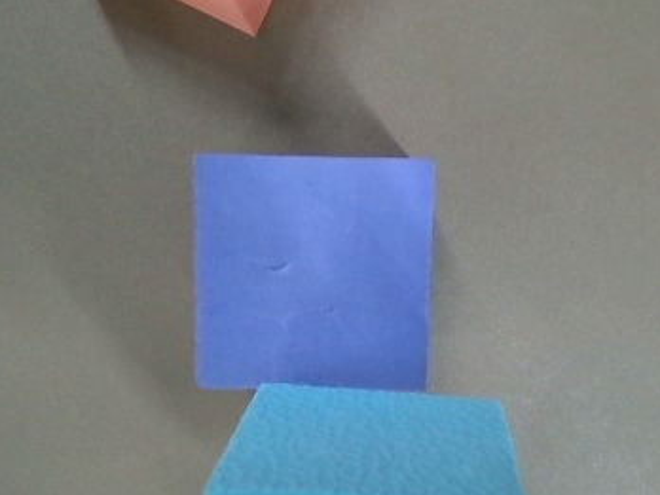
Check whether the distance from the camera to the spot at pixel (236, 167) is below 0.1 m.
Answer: No.
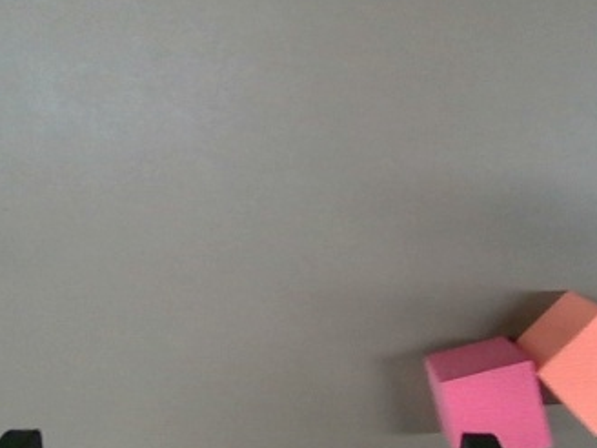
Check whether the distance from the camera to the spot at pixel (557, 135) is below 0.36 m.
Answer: No.
